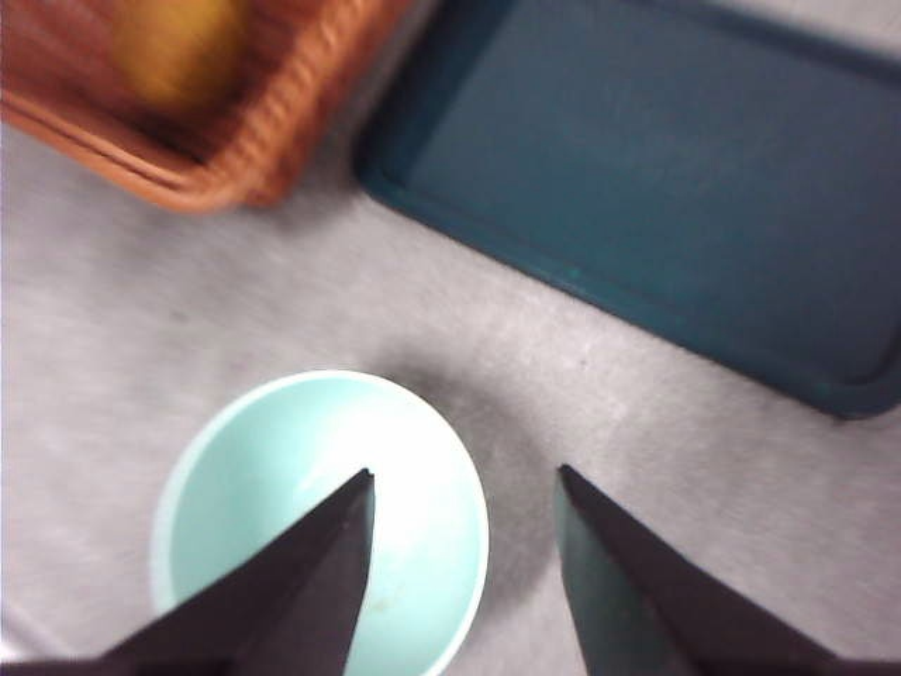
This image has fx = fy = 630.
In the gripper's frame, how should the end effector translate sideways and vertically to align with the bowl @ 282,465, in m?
left by 0.076 m and down by 0.074 m

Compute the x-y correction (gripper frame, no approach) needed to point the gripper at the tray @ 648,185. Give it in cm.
right by 8.5 cm and up by 3.1 cm

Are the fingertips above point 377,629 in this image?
yes

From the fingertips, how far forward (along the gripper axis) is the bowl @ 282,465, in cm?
~12.4 cm

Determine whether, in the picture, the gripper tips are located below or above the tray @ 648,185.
below

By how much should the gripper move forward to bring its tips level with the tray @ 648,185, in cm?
~19.2 cm

